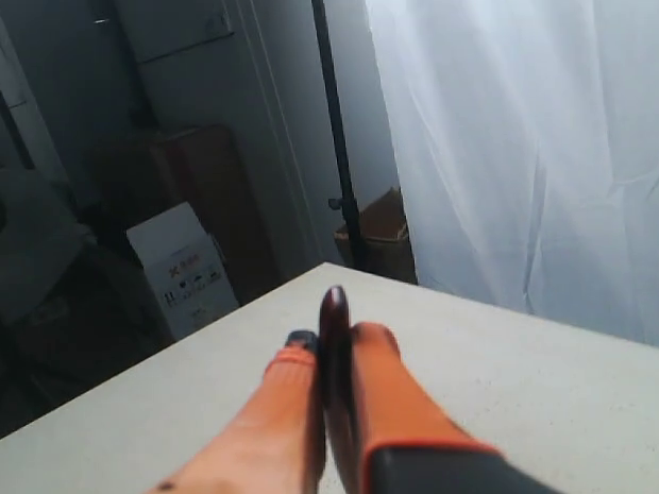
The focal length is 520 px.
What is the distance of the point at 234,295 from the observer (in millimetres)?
1496

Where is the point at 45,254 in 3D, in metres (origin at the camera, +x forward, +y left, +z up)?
(1.381, 0.741, -0.019)

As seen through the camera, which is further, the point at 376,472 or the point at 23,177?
the point at 23,177

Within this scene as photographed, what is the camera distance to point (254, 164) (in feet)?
5.284

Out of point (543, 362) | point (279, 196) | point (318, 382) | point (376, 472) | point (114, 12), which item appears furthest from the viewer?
point (114, 12)

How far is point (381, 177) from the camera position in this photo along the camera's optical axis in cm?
114.4

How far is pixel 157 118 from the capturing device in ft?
6.414

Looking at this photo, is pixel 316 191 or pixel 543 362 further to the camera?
pixel 316 191

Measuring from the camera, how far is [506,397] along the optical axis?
45.2 centimetres

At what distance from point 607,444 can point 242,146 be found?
139.6 cm

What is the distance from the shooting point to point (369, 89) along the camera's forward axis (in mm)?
1081

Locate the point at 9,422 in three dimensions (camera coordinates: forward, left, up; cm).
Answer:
(114.9, 68.7, -37.6)

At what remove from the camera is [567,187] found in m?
0.605

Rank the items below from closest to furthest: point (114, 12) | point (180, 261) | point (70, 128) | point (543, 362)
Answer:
point (543, 362)
point (180, 261)
point (114, 12)
point (70, 128)

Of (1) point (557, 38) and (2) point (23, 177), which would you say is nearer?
(1) point (557, 38)

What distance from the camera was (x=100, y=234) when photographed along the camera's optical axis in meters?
1.532

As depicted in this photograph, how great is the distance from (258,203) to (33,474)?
1.235 meters

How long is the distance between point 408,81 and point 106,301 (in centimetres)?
118.6

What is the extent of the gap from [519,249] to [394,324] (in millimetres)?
205

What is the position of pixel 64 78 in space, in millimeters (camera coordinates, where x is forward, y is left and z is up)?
(2417, 1225, 782)

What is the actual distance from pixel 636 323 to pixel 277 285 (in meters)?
1.279

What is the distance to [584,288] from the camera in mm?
635

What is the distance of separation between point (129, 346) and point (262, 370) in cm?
107.6
